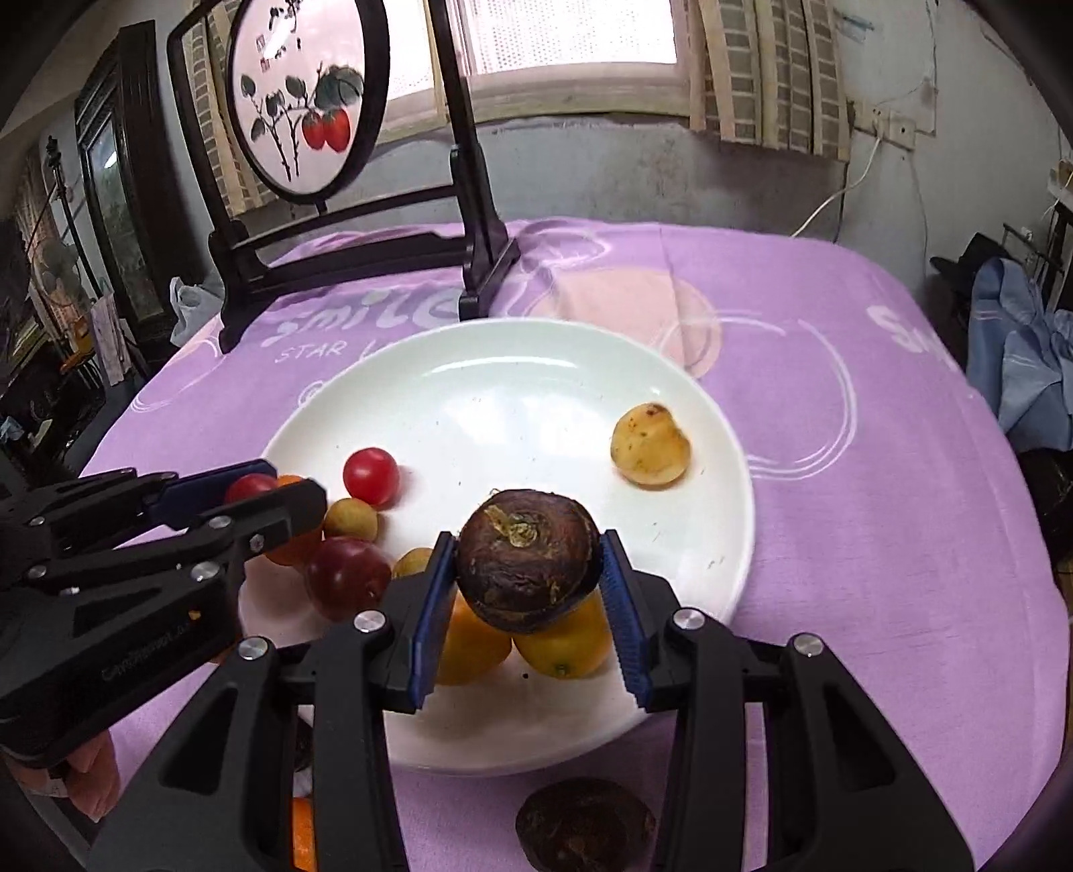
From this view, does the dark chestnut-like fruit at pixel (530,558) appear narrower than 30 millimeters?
no
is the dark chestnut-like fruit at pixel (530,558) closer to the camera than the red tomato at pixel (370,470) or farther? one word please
closer
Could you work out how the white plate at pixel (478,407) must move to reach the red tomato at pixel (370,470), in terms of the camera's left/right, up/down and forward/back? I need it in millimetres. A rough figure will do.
left 47 millimeters, down 35 millimeters and back 57 millimeters
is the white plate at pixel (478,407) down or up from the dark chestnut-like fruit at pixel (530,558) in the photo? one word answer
up
